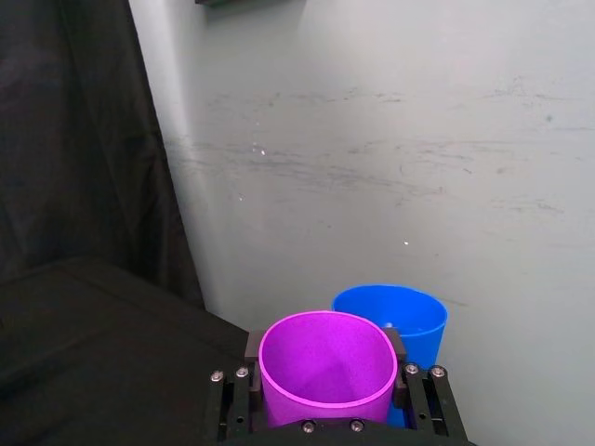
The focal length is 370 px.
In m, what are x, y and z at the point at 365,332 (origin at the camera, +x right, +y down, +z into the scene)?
(0.030, 0.047, 0.157)

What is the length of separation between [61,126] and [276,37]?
432 millimetres

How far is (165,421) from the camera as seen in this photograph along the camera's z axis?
1.175ft

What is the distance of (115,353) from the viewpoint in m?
0.462

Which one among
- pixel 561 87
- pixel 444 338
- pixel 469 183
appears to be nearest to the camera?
pixel 561 87

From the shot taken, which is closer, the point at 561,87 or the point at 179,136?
the point at 561,87

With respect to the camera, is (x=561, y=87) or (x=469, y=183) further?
(x=469, y=183)

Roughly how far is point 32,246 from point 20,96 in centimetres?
27.5

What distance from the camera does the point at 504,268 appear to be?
0.547m

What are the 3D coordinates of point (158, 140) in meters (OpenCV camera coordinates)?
(-0.317, -0.190, 0.837)

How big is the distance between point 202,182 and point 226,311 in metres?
0.388

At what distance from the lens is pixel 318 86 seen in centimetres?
64.6

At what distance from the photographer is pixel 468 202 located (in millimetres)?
550

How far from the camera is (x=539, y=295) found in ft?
1.732

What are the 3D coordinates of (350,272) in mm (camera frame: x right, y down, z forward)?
(108, 98, 730)

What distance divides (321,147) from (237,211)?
0.300 meters

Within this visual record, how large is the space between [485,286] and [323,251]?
0.309m

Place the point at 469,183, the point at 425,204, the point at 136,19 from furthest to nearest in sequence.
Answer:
the point at 136,19 > the point at 425,204 > the point at 469,183

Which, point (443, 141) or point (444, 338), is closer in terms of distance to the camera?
point (443, 141)

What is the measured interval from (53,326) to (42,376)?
0.116 metres

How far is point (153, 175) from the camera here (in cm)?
83.5

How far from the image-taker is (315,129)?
0.678 meters

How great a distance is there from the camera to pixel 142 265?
2.802 feet
